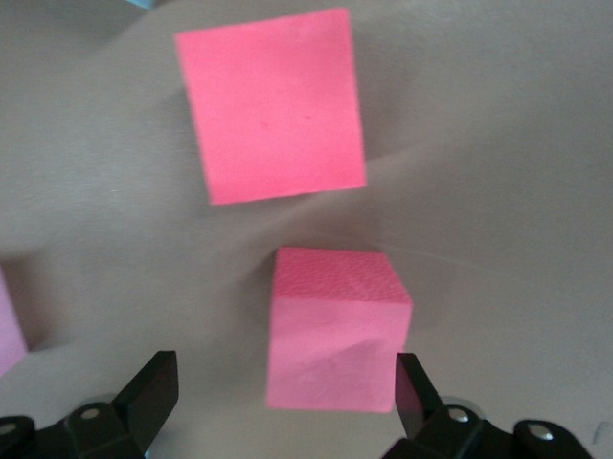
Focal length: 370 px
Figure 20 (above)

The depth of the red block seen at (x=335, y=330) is 0.161 m.
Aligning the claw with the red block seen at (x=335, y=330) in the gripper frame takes 0.022 m right and 0.020 m up.
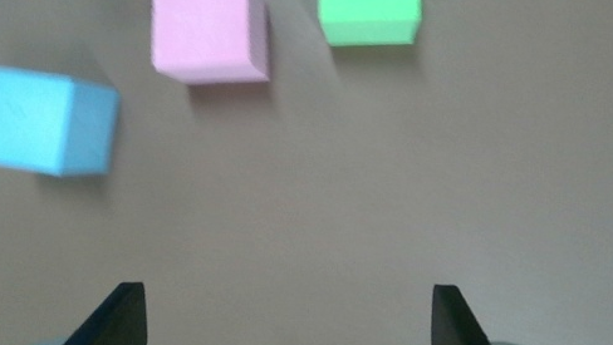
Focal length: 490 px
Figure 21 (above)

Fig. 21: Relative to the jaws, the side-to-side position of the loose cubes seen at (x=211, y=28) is 0.057 m left.
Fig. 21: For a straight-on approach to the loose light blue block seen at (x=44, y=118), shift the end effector 0.167 m left and 0.055 m up.
